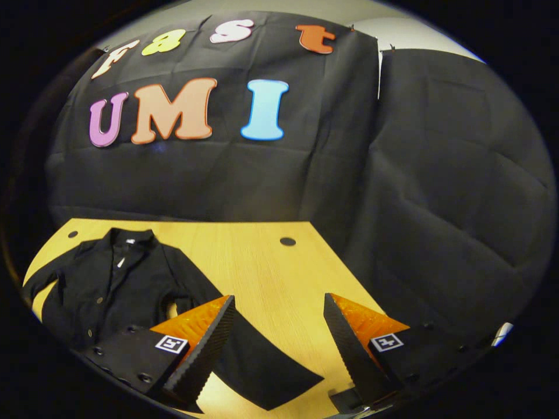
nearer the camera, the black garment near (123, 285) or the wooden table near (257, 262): black garment
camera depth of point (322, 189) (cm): 80.3
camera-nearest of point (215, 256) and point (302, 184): point (215, 256)
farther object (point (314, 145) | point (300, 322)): point (314, 145)
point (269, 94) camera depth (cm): 62.5
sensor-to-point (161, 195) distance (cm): 73.4
